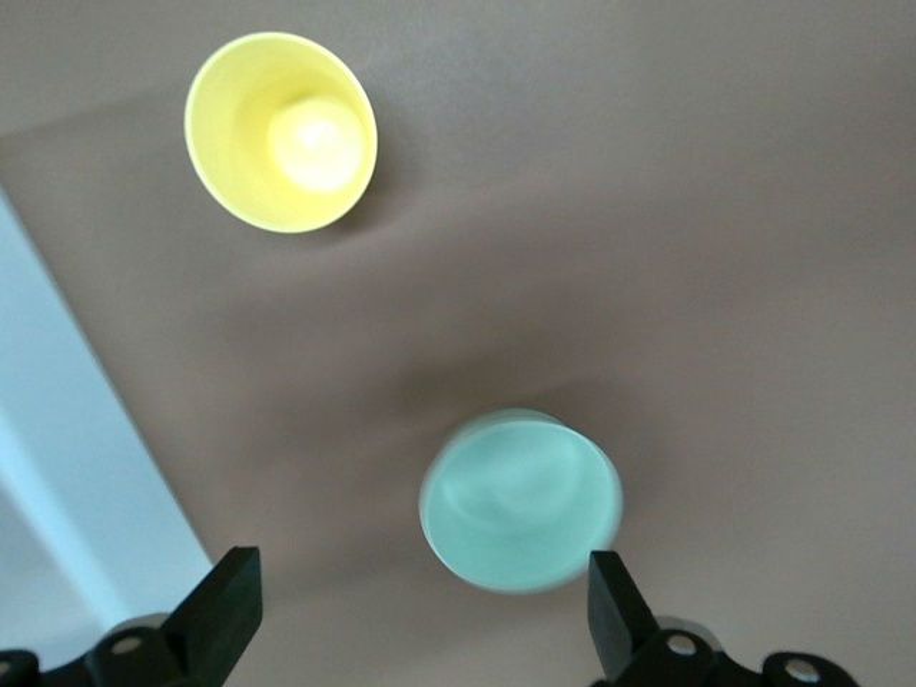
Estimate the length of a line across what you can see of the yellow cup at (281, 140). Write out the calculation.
Real size ≈ 8.1 cm
Edges: (281, 33), (281, 232)
Size in pixels = 232 - 33 = 199 px
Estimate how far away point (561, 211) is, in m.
0.322
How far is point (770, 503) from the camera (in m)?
0.403
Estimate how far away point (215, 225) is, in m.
0.313
